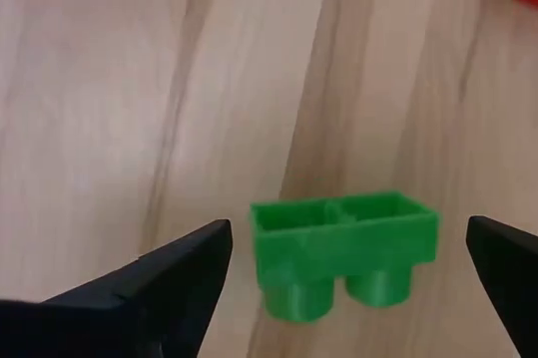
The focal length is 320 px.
For alignment with the green block near (358, 237), how should the TCP move across and up or down in its own frame? Report lengths in cm.
=> 0.4 cm right; 0.2 cm up
